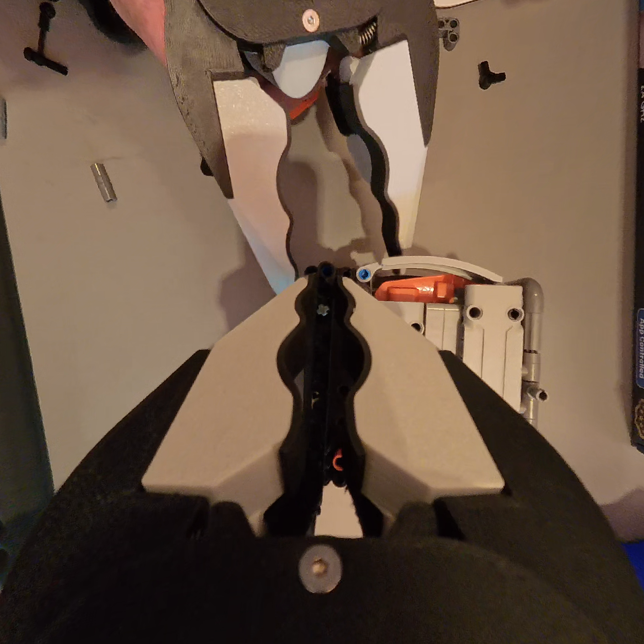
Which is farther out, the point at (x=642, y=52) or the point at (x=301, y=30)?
point at (x=642, y=52)
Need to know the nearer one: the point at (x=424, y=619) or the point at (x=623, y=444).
point at (x=424, y=619)
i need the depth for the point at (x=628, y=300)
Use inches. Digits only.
9.8
